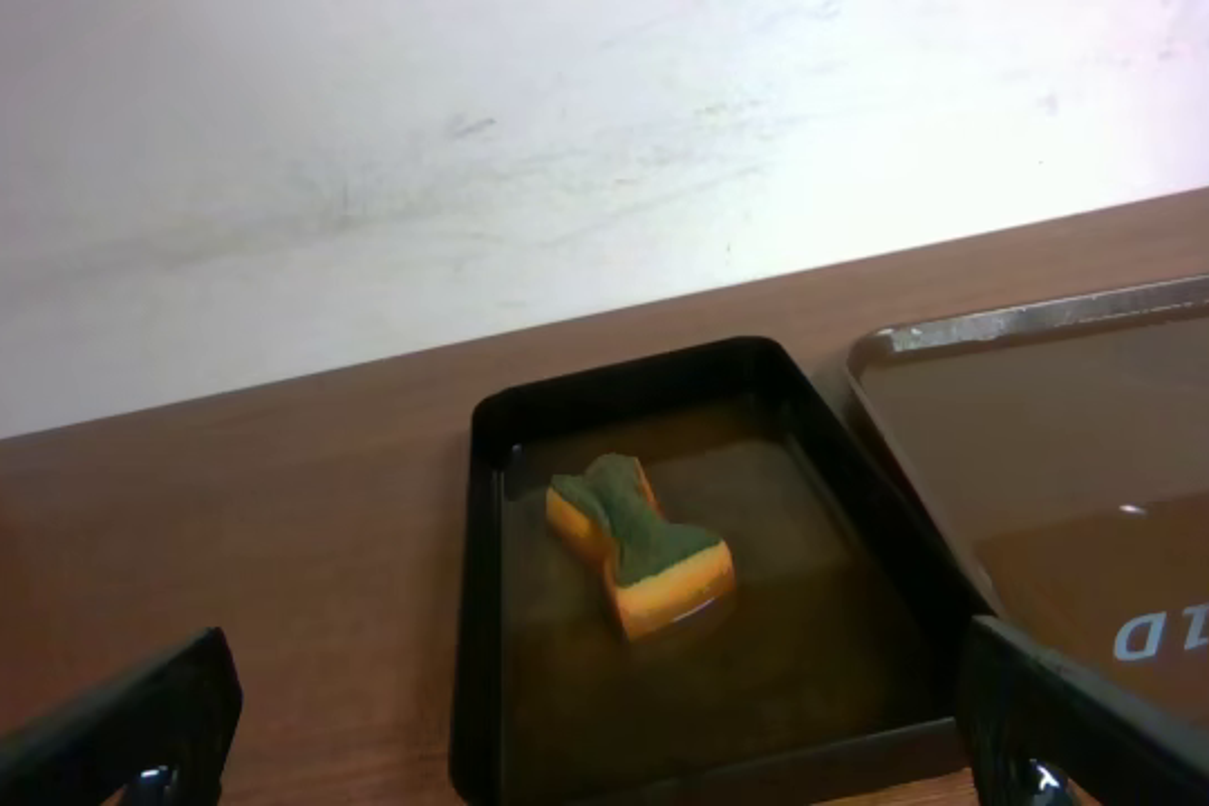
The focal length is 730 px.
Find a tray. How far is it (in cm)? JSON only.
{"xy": [773, 704], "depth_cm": 27.4}
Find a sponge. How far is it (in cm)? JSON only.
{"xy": [659, 560], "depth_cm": 31.8}
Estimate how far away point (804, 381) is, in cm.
39.9
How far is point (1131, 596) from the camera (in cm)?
28.3
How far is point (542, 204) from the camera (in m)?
0.570
